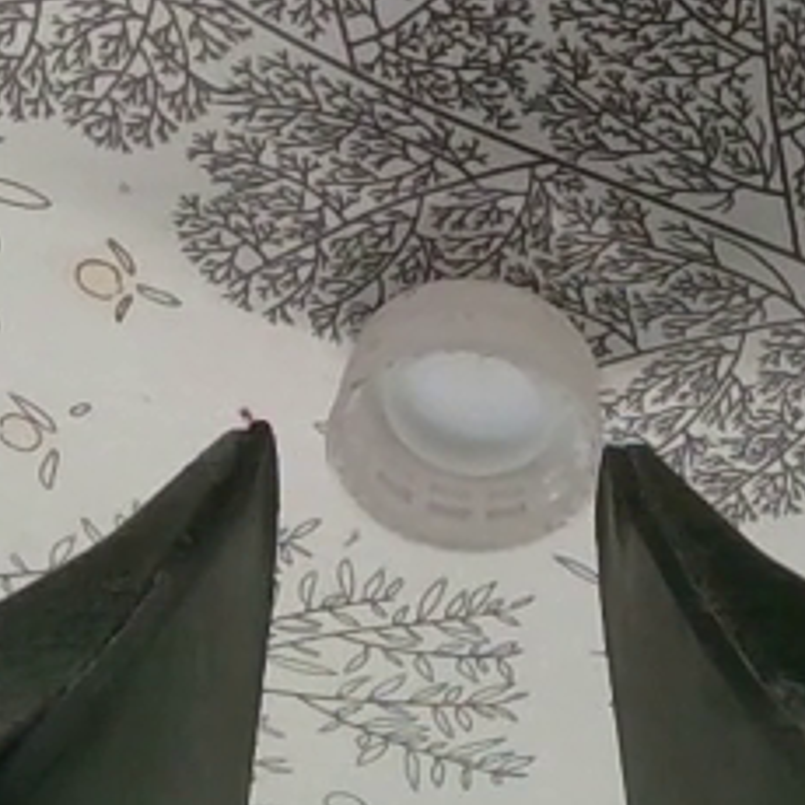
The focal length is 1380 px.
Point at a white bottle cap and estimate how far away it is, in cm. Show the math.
Location: (463, 425)
Endpoints: (330, 414), (600, 414)
Size in the image = 600 - 330 = 270 px
True size ≈ 3.1 cm
Distance from the camera = focal length * true size / size in the image = 1380 * 3.1 / 270 = 15.8 cm
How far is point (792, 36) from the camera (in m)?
0.136
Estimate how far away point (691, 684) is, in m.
0.089
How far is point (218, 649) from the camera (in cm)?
10.9
